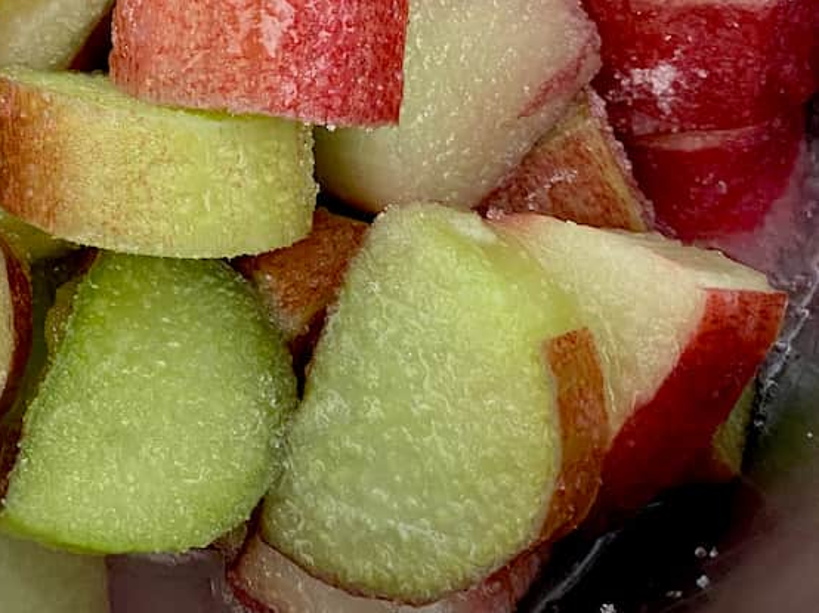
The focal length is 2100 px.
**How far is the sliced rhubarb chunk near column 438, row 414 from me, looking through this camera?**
I'd estimate 155 millimetres.

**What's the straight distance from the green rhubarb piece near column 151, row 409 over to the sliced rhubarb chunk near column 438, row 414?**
The distance is about 22 millimetres.

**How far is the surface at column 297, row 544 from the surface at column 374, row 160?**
My estimate is 31 millimetres.

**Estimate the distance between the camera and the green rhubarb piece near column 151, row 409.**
160 millimetres or so.

